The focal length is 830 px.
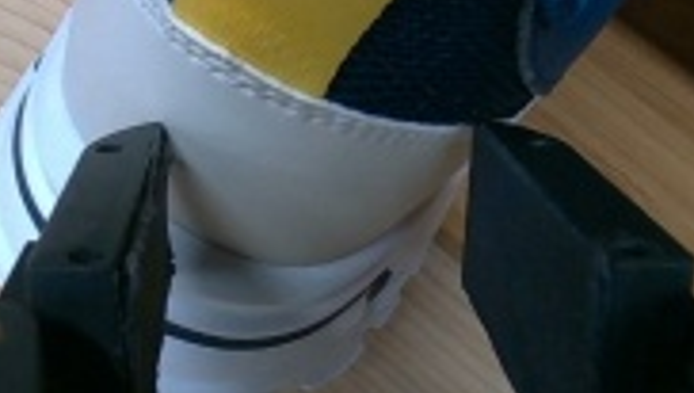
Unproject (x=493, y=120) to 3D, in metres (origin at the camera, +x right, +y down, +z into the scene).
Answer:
(0.017, -0.009, 0.098)

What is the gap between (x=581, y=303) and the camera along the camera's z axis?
7.7cm

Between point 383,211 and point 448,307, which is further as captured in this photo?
point 448,307

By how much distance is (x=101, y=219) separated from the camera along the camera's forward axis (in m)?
0.08

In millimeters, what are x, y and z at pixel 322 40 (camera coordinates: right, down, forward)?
(-3, -16, 83)

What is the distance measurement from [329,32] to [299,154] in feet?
0.06

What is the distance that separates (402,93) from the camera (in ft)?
0.29

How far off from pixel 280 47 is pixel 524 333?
0.04 m

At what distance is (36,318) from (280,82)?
0.04m

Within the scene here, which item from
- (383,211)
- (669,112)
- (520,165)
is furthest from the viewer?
(669,112)

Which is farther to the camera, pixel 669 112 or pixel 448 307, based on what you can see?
pixel 669 112

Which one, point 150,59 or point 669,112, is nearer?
point 150,59

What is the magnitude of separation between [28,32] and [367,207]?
11.3 cm

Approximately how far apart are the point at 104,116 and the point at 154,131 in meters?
0.01

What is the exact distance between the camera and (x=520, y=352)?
0.09 m

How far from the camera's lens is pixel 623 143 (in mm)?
209

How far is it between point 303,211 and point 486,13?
0.118 feet

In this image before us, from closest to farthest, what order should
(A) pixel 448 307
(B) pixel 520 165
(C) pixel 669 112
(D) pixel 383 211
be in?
(B) pixel 520 165 → (D) pixel 383 211 → (A) pixel 448 307 → (C) pixel 669 112

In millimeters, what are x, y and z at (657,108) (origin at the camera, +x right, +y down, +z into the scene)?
(76, -22, 215)

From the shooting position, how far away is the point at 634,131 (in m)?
0.21

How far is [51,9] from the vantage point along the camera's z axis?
186 mm

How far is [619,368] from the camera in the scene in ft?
0.25

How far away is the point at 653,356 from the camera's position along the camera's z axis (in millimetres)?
76
